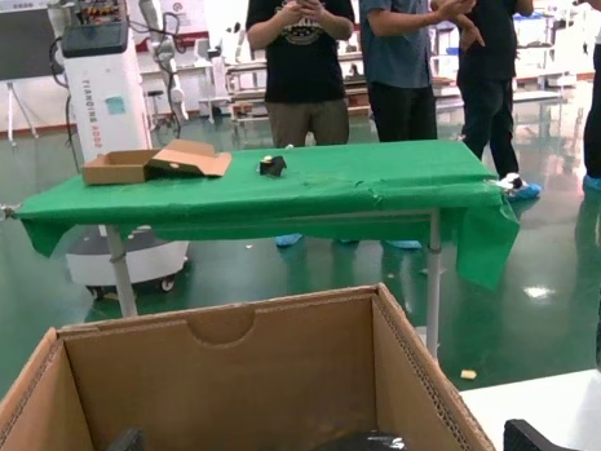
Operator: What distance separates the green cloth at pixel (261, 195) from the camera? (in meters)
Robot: 1.195 m
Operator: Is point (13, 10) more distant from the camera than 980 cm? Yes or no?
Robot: no
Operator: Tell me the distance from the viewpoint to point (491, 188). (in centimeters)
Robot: 110.3 cm
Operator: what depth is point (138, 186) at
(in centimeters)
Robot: 136.8 cm
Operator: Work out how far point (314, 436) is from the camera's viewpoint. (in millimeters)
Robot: 400 mm
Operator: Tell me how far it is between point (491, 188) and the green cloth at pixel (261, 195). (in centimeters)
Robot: 51.2 cm
